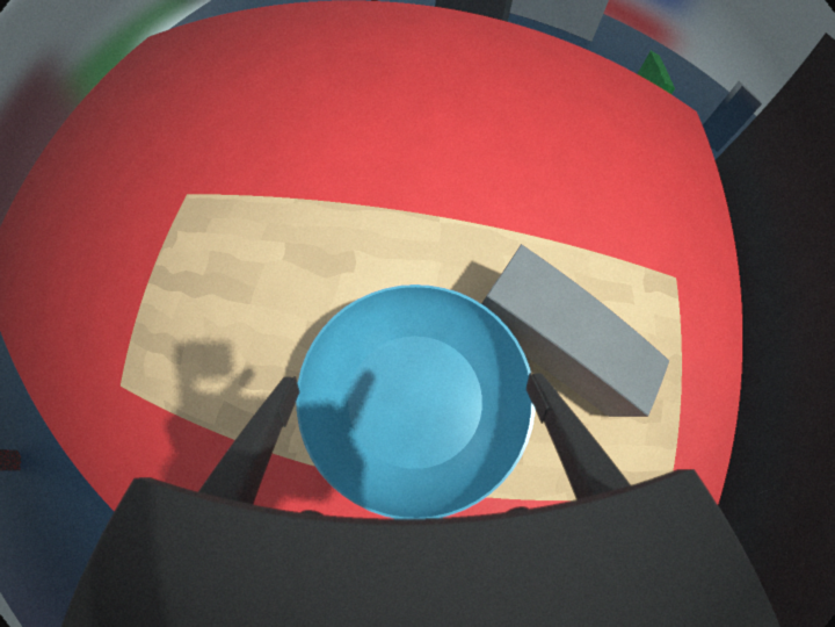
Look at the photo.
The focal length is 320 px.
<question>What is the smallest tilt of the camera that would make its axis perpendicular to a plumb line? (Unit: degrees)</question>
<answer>74</answer>
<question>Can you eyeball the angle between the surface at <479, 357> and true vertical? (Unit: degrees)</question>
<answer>44</answer>
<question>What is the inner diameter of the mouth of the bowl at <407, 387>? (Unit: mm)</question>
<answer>149</answer>
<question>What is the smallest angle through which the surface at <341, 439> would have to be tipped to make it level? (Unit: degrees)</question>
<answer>48</answer>
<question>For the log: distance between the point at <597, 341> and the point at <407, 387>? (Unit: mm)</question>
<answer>141</answer>
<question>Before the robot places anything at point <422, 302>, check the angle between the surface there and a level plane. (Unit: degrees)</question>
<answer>62</answer>
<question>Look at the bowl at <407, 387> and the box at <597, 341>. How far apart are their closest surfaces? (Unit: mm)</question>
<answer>4</answer>
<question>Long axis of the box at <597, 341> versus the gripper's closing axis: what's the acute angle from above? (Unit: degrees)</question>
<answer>37</answer>
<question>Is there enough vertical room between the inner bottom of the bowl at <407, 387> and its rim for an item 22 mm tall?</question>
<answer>yes</answer>
